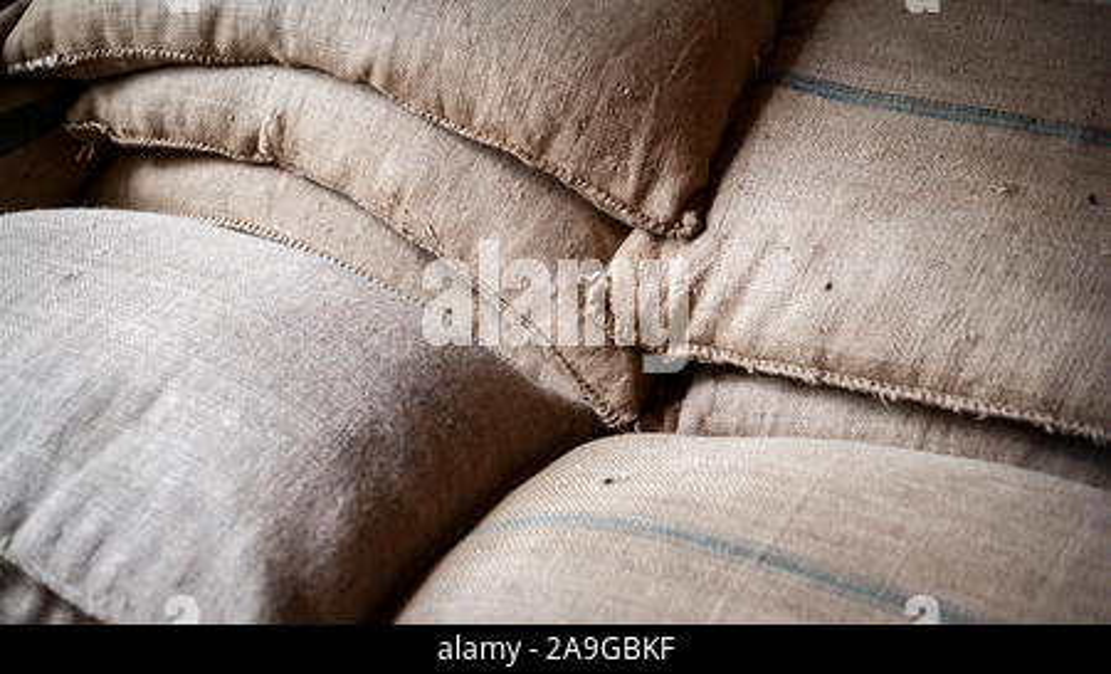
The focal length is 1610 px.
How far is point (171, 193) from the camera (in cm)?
169.5
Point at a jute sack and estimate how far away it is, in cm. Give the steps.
Pixel: (381, 181)
Opposite edges: (90, 87), (638, 364)
Size in the image = √((638 - 90)² + (364 - 87)²) = 614 px
Physical size ≈ 58.0 cm
Distance = focal length · physical size / size in the image = 1610 · 58.0 / 614 = 152.1 cm
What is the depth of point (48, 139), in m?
1.716
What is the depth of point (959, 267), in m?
1.327
